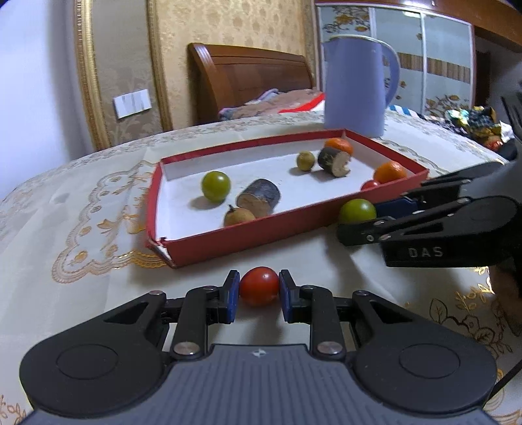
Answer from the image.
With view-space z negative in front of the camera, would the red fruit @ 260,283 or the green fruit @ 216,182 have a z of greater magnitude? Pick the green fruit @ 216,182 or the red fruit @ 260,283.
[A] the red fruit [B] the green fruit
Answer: [B]
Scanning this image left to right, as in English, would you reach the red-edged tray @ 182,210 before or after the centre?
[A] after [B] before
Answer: [B]
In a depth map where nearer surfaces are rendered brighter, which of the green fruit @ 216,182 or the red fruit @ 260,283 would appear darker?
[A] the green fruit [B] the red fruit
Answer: [A]
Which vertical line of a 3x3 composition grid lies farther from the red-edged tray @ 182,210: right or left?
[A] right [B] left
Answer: [A]
